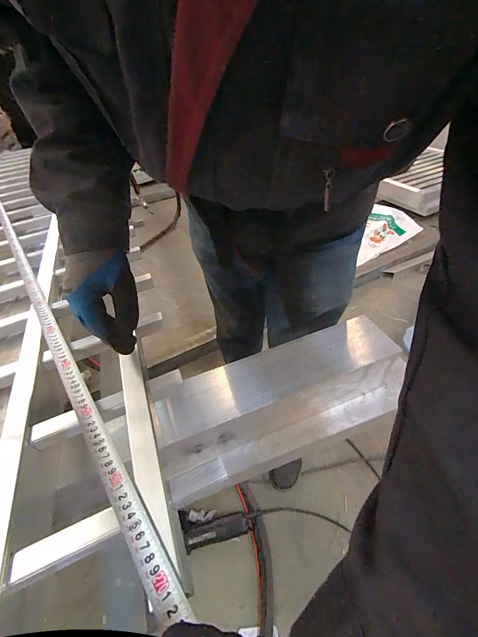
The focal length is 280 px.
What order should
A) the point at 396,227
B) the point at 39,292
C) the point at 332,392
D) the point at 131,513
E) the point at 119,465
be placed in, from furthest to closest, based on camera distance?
the point at 396,227, the point at 39,292, the point at 332,392, the point at 119,465, the point at 131,513

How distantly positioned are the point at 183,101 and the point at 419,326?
23.5 centimetres

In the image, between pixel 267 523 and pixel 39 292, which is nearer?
pixel 39 292

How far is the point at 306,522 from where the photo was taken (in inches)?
33.27

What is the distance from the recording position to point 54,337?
1.498 ft

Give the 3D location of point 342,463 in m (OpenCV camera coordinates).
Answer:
(0.345, 0.484, 0.929)

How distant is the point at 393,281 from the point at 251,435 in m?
1.410

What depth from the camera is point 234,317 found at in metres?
0.729

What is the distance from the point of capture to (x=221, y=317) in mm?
778

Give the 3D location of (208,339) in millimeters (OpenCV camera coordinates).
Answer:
(-147, 97, 1324)

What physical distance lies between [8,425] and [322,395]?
1.491 feet

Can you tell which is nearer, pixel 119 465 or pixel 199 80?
pixel 199 80

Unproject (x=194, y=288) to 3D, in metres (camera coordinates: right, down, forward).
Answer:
(-0.275, -0.186, 1.731)

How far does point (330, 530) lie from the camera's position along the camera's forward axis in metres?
0.829

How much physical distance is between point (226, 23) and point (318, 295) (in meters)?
0.403

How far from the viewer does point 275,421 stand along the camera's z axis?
487 mm

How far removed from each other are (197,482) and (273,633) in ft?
2.375

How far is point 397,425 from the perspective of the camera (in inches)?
7.73

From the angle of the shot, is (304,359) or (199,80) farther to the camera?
(304,359)

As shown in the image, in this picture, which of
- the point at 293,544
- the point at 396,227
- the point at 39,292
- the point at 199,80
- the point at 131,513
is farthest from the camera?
the point at 396,227

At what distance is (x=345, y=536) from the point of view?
0.816m

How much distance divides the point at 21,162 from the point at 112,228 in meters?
2.496

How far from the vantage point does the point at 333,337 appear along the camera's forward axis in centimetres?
51.7
